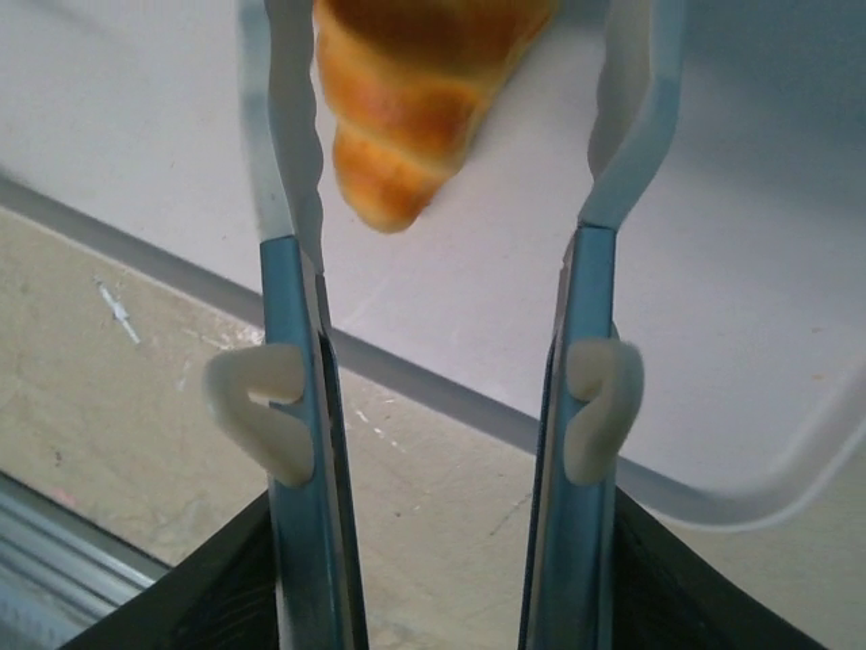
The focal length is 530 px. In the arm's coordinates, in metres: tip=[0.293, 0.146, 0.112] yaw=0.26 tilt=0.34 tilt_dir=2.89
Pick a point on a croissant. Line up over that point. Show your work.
Croissant: pixel (413, 71)
Where the gripper would land: (441, 502)
Error right in the image ~ -0.025 m
Error up in the image ~ 0.079 m
Image right, in the arm's axes = (cos(yaw), sin(yaw)) = (cos(0.26), sin(0.26)) = (0.966, 0.257)
Image up, in the arm's axes = (-sin(yaw), cos(yaw)) = (-0.257, 0.966)
Move = error right * image right + error up * image up = -0.025 * (0.966, 0.257) + 0.079 * (-0.257, 0.966) = (-0.044, 0.070) m
Goal = tip + move = (0.293, 0.146) + (-0.044, 0.070) = (0.249, 0.216) m
Length of the move = sqrt((-0.044)**2 + 0.070**2) = 0.083 m
Already lined up (within 0.02 m)? 0.083 >= 0.02, so no
